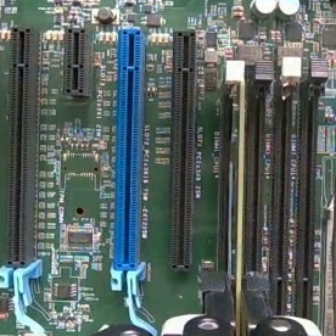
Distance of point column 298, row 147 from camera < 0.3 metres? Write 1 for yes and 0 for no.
1
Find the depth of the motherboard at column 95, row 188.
19.3 centimetres, roughly.
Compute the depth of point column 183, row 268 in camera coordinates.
It's about 18.5 centimetres away.
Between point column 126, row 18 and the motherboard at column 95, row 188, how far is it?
Estimated: 6.8 centimetres.
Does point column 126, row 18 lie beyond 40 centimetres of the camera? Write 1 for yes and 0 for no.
0
